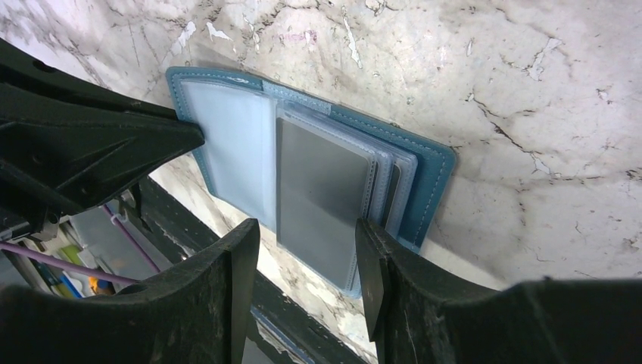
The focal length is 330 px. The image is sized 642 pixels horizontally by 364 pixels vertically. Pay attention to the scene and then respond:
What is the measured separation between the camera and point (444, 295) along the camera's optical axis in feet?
0.21

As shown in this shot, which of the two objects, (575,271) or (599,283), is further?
(575,271)

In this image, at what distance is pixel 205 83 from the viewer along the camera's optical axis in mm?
175

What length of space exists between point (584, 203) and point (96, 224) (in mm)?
689

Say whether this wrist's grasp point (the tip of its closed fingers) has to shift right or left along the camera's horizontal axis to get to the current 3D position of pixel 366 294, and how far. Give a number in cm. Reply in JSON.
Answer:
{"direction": "right", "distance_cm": 2.3}

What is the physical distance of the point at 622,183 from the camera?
0.317 ft

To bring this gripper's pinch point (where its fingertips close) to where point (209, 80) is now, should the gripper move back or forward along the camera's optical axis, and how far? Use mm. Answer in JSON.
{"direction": "forward", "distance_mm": 26}

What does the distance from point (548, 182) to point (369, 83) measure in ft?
0.24

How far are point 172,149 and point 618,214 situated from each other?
8.15 inches

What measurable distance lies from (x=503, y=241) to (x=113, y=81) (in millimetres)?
319

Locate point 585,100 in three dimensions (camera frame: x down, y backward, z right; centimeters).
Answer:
(-2.4, -9.3, 7.5)

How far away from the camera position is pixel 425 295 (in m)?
0.06

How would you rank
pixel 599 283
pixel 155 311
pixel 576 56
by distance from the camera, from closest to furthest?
1. pixel 599 283
2. pixel 155 311
3. pixel 576 56

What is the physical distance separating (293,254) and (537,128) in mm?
141

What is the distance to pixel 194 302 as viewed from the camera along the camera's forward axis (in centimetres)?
7.2

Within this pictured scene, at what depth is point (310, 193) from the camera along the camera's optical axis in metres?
0.17

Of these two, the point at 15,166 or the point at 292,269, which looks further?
the point at 292,269

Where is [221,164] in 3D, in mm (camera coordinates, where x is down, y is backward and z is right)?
(-13, -208, -65)

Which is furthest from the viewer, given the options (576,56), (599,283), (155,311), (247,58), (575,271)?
(247,58)

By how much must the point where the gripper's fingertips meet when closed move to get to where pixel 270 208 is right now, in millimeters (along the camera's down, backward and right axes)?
(-4, -48, -25)

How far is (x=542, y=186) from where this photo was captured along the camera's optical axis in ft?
0.36

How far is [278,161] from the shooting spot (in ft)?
0.56

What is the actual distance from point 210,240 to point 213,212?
0.04 m

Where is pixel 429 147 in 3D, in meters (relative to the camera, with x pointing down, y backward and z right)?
(-0.014, -0.128, 0.042)

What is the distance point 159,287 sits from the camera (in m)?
0.07

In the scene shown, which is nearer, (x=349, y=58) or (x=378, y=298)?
(x=378, y=298)

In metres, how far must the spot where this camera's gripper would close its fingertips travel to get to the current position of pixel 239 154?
0.07
